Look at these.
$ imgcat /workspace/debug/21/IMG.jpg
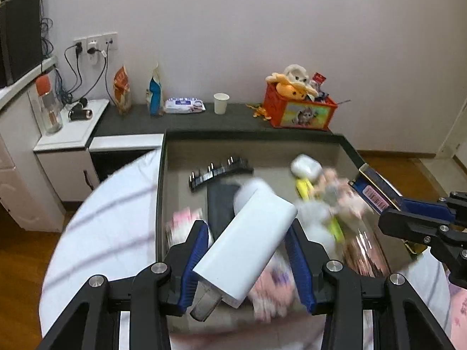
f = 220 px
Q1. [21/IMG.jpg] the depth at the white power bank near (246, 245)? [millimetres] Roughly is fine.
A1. Around 82 mm.

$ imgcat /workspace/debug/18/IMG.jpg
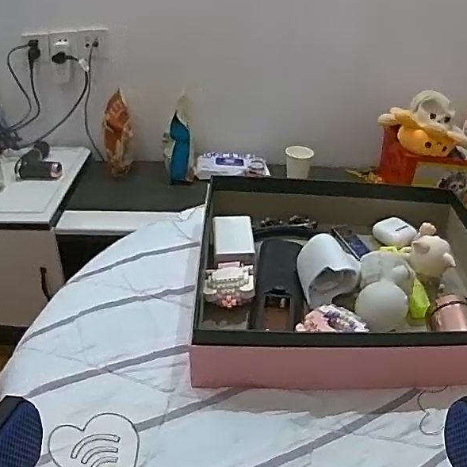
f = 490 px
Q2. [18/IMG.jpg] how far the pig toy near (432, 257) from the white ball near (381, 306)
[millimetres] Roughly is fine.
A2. Around 83 mm.

